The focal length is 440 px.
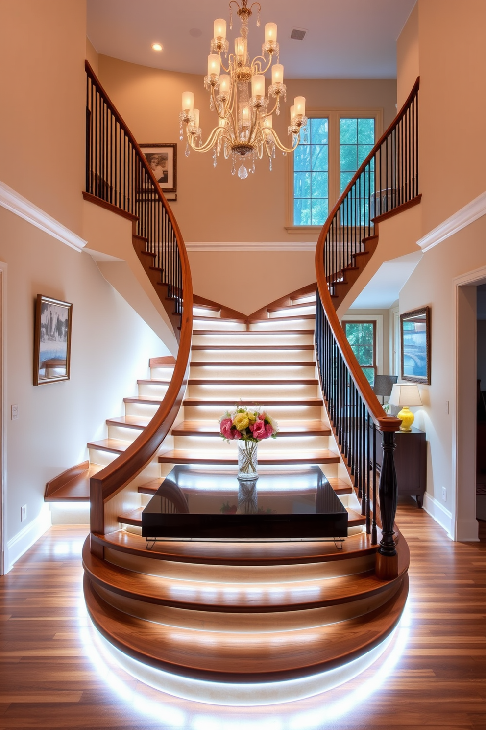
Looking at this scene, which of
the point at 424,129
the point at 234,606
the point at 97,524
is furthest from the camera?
the point at 424,129

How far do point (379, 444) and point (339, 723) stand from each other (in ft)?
12.9

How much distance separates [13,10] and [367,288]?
4.73 m

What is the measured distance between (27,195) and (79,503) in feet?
8.71

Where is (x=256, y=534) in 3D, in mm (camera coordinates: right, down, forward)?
(79, 1000, 2586)

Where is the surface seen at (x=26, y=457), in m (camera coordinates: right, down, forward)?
(-1.77, 0.76, 3.58)

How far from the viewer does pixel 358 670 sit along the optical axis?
88.4 inches

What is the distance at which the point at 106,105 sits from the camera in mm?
4926

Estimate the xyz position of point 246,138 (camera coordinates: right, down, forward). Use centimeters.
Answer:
(4, -225, 438)

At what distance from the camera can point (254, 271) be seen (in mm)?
6855

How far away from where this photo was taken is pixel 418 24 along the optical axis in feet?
16.3

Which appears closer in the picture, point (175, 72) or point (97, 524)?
point (97, 524)

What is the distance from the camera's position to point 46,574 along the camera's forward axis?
3.24 m

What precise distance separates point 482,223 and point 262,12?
4.30m

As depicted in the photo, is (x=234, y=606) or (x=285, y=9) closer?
(x=234, y=606)

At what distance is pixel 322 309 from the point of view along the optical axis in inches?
173

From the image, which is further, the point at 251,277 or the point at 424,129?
the point at 251,277

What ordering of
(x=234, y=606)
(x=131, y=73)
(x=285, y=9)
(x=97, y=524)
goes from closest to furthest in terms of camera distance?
(x=234, y=606), (x=97, y=524), (x=285, y=9), (x=131, y=73)

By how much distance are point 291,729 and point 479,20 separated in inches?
192

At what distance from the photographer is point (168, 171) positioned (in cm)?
688

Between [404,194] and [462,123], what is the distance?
121cm

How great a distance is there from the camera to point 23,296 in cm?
349

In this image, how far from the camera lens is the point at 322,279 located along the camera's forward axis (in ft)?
14.8
